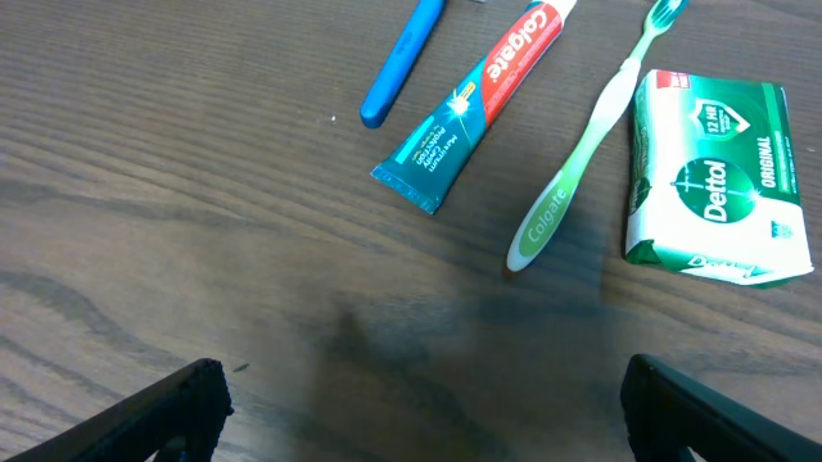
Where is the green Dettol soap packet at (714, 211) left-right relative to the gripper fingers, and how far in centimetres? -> 11.1 right
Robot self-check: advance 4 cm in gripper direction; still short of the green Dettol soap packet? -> Yes.
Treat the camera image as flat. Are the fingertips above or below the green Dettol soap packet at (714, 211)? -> Below.
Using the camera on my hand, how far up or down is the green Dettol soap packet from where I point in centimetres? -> 1.3 up
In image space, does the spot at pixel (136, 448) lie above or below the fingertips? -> Below.
